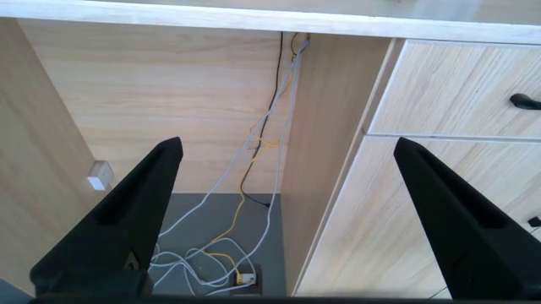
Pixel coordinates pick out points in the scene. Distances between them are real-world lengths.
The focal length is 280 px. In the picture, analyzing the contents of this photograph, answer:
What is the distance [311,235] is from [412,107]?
365 millimetres

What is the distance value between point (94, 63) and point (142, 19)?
63.2 cm

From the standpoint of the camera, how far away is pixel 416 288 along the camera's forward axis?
77.7cm

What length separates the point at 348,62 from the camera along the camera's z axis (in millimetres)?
417

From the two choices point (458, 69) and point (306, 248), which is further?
point (306, 248)

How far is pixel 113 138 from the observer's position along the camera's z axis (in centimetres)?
97.0

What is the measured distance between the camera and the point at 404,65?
312 millimetres

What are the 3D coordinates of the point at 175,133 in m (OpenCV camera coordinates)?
(-0.325, -0.100, 0.968)

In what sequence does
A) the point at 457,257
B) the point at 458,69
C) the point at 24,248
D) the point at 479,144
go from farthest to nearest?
the point at 24,248
the point at 479,144
the point at 458,69
the point at 457,257

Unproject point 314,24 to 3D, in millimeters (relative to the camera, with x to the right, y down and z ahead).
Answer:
(46, -140, 280)

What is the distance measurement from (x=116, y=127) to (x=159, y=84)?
0.25 m

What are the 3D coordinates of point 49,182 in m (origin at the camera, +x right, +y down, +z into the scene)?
(-0.640, 0.060, 0.810)

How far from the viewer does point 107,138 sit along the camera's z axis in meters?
0.97

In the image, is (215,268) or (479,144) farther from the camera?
(215,268)

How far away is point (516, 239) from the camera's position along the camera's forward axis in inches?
3.01

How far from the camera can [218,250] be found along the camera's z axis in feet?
3.44

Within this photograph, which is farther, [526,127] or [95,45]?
[95,45]

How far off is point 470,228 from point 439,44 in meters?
0.28

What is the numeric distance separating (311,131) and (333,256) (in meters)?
0.29

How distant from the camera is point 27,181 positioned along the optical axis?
73.9 cm

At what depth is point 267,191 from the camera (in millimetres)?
1184

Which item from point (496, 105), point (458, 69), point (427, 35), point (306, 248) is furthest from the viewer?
point (306, 248)

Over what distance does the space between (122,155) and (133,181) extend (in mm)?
1064
